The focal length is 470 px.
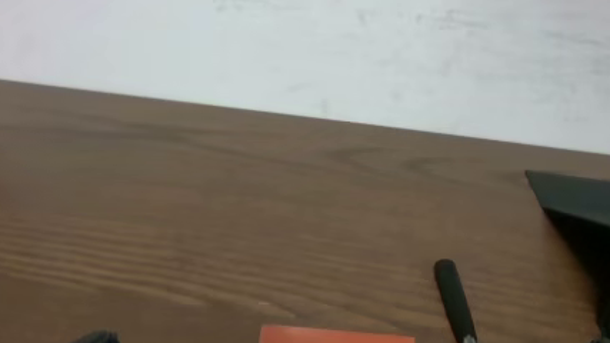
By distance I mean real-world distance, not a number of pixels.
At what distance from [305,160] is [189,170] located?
123mm

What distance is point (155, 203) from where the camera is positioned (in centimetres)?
43.7

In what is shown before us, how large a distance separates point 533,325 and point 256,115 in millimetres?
426

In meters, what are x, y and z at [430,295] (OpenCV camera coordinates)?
(0.096, 0.094, 0.342)

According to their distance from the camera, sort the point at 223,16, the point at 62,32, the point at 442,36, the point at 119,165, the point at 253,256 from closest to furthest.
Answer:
the point at 253,256 < the point at 119,165 < the point at 442,36 < the point at 223,16 < the point at 62,32

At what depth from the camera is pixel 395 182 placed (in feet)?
1.601

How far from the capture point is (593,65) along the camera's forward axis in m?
0.527

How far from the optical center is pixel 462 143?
58.1cm

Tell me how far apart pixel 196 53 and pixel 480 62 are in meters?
0.357

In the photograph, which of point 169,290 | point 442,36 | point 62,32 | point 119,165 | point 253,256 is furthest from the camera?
point 62,32

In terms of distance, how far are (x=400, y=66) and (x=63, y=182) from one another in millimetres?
390

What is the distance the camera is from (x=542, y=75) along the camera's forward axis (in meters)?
0.545

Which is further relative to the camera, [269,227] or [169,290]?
[269,227]

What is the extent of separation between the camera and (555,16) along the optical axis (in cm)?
51.3

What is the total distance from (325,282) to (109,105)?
41.9 centimetres

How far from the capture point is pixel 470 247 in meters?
0.396

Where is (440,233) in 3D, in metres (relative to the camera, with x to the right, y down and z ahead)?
(0.124, 0.057, 0.411)

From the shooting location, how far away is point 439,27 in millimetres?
544

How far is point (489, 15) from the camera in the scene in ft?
1.727

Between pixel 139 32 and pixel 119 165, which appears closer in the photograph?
pixel 119 165

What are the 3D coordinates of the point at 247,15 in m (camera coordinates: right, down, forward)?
(-0.067, -0.189, 0.582)

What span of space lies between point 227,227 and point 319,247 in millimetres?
83
